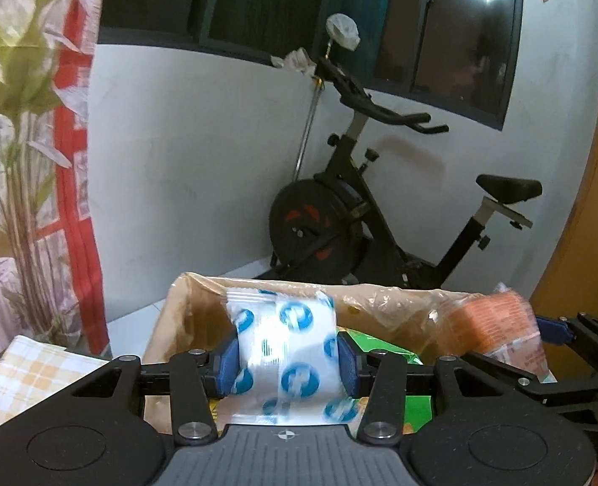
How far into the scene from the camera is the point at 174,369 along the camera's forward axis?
83mm

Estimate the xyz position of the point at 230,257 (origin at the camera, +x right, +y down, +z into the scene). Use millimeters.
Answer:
(-324, 69, 1459)

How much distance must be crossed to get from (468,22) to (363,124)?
31.55 inches

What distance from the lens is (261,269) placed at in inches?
63.55

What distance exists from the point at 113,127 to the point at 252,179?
69.3 cm

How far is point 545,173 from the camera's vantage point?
3.038 ft

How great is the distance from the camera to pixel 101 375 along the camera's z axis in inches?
2.89

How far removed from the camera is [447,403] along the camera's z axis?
65 mm

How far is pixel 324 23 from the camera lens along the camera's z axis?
137.6 centimetres

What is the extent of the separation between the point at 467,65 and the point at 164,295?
5.485ft

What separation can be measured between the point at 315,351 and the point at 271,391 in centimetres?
2.6

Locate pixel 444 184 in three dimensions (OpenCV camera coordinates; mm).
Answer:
(616, -254, 1212)

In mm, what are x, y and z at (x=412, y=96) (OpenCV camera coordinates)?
(537, -692, 1296)

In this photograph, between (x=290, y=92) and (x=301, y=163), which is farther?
(x=301, y=163)

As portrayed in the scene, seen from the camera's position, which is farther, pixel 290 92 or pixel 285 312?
pixel 290 92

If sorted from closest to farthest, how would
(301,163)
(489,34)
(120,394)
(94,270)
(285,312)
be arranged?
1. (120,394)
2. (285,312)
3. (94,270)
4. (489,34)
5. (301,163)

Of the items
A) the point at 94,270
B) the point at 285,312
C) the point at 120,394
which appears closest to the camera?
the point at 120,394

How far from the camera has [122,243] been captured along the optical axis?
3.159 feet

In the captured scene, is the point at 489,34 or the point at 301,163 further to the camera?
the point at 301,163

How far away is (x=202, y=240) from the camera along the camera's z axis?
50.25 inches

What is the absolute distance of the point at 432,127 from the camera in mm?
1156

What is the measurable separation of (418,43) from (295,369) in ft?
5.35

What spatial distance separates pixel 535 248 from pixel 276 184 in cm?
121.5
